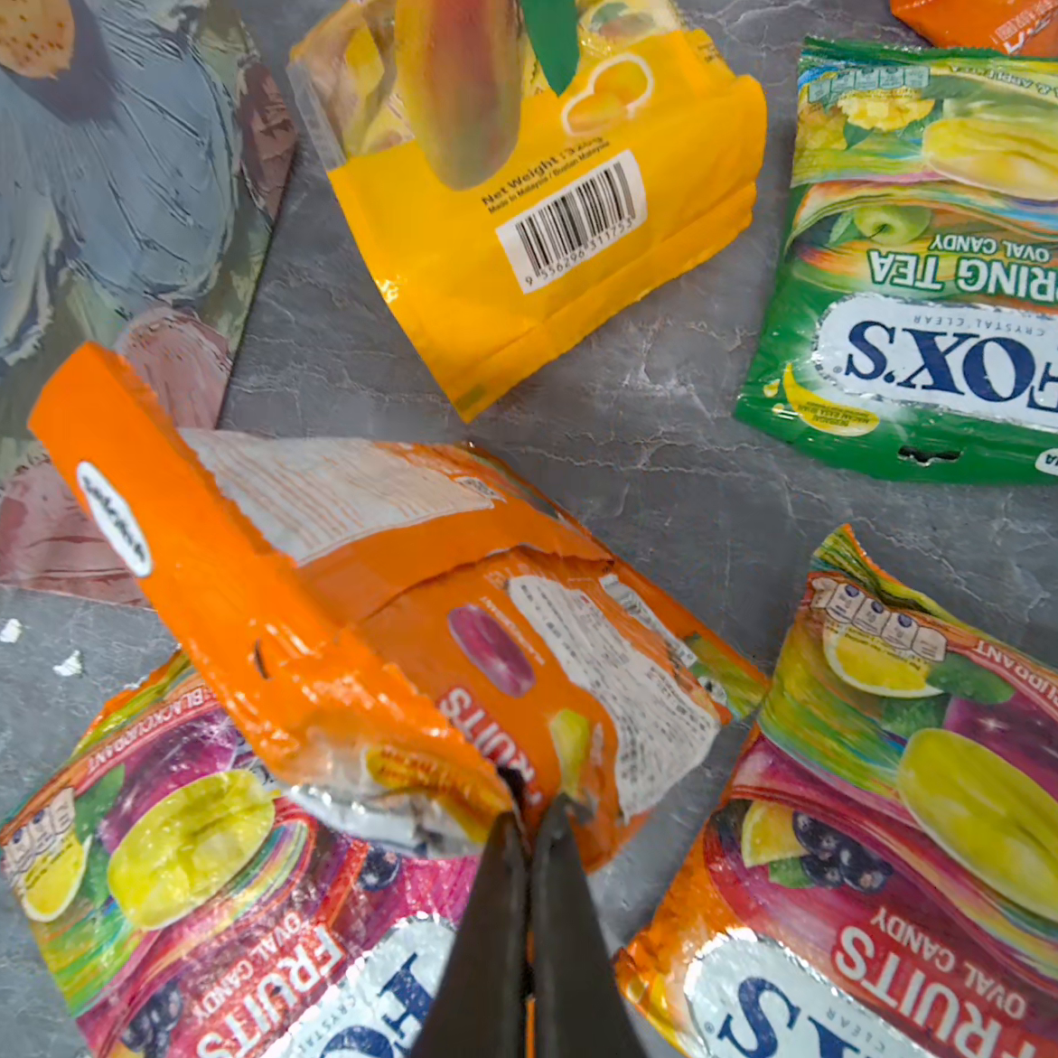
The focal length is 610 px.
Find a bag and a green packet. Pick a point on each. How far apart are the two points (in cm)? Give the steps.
Bag: pixel (526, 201), depth ≈ 18.7 cm
Green packet: pixel (971, 352), depth ≈ 20.0 cm
Offset across the image ≈ 15.1 cm
Depth offset = 20.0 − 18.7 = 1.3 cm
Distance = √(offset across the image² + depth offset²) = √(15.1² + 1.3²) = 15.2 cm
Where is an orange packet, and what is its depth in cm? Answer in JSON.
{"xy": [447, 623], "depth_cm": 10.0}
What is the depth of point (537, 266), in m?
0.20
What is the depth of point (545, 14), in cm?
20.8
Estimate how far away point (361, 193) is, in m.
0.20
